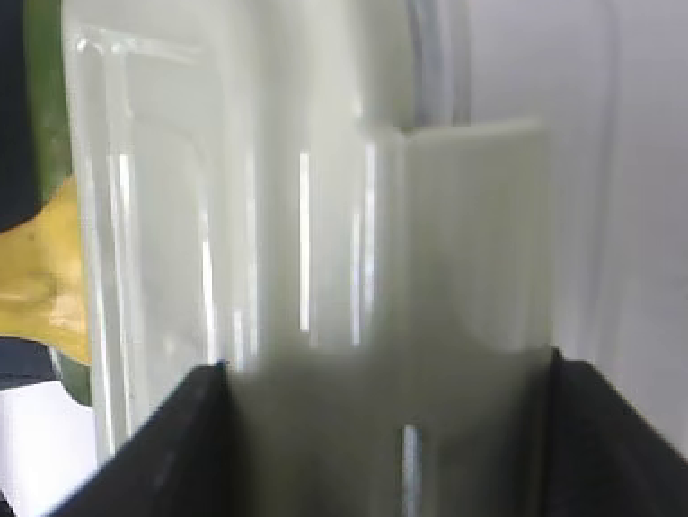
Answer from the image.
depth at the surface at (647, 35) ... 5.6 inches
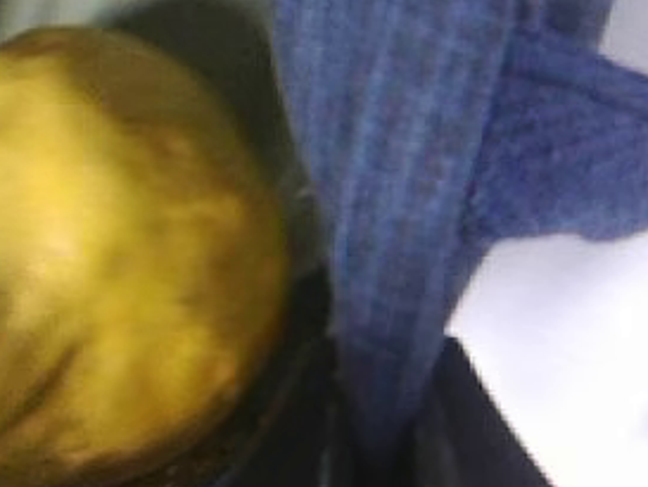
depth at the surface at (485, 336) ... 11.0 inches
